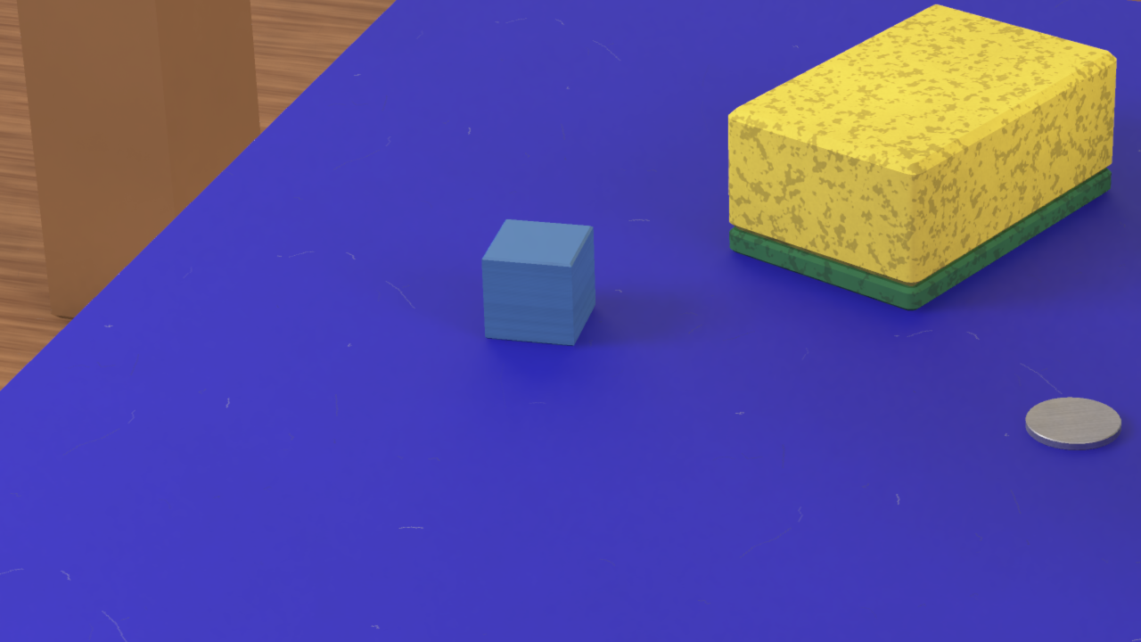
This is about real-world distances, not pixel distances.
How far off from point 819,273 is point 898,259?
2.6 cm

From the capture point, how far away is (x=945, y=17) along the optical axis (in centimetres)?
87.6

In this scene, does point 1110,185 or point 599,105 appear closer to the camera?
point 1110,185

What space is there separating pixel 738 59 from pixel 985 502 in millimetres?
249

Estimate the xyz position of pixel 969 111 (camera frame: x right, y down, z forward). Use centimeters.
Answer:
(9.5, -5.0, 82.4)

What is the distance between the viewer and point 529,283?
2.619 ft

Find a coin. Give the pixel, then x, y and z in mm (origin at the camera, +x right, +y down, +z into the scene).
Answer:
[1073, 423], at (111, 23, 760)

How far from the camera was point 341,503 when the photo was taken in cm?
74.2

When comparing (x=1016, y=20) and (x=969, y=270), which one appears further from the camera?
(x=1016, y=20)

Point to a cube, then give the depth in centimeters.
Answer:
[538, 282], 79.8 centimeters

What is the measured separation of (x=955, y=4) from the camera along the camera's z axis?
0.98 metres

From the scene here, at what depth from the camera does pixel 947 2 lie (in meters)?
0.99

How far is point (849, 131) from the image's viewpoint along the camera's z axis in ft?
2.67

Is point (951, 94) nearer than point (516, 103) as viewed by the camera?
Yes

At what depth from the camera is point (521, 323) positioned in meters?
0.80

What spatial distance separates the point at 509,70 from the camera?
3.119 ft

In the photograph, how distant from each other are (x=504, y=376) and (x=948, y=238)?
0.11 meters

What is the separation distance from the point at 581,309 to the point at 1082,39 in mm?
219

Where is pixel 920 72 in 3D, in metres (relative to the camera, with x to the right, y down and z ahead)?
(0.086, -0.061, 0.845)
